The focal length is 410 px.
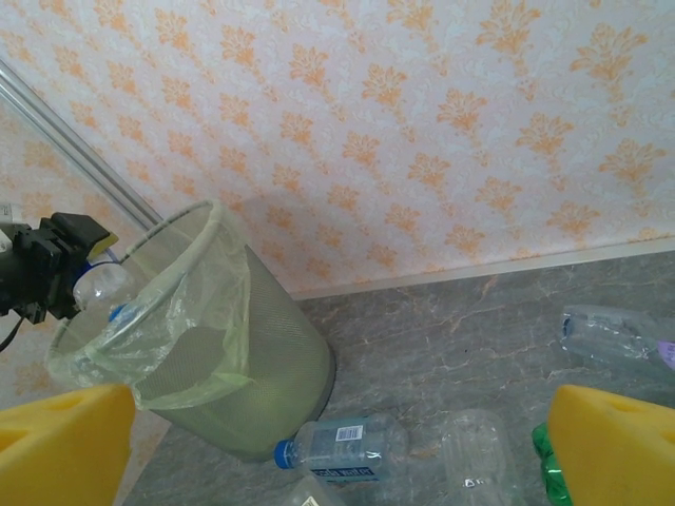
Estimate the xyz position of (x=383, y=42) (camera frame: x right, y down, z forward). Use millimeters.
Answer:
(45, -225, 446)

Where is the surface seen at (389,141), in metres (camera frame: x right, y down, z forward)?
(0.062, -0.139, 0.532)

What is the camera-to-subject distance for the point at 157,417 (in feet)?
2.58

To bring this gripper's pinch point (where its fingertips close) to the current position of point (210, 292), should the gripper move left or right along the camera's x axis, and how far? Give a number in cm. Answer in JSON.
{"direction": "left", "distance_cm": 13.0}

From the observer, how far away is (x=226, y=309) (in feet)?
1.39

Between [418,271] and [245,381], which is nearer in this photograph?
[245,381]

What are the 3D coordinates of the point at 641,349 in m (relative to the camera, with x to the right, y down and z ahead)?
(0.257, 0.086, 0.350)

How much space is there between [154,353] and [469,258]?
0.45 meters

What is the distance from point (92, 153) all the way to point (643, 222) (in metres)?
0.88

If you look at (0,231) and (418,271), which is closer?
(0,231)

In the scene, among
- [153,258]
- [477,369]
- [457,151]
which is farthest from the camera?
[153,258]

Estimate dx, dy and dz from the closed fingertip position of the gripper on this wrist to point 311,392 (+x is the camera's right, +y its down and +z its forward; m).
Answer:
(-0.040, 0.154, 0.451)

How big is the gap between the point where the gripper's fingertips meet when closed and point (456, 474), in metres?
0.32

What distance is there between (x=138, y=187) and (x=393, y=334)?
564 millimetres

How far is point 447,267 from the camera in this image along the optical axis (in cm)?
65.1

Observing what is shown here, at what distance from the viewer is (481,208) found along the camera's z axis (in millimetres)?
553

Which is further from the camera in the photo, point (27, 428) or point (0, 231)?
point (0, 231)

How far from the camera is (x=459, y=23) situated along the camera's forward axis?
0.41m

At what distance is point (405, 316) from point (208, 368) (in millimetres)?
292

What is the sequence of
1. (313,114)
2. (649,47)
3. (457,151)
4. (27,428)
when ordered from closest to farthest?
1. (27,428)
2. (649,47)
3. (457,151)
4. (313,114)

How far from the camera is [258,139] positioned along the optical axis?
23.85 inches

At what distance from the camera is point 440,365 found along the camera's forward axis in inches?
20.00

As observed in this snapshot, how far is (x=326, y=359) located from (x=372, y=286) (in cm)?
17.3

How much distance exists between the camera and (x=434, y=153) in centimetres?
52.1

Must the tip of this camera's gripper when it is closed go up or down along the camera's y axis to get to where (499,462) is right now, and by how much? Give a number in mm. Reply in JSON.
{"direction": "down", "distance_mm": 144}

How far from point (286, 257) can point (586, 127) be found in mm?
530

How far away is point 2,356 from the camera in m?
0.63
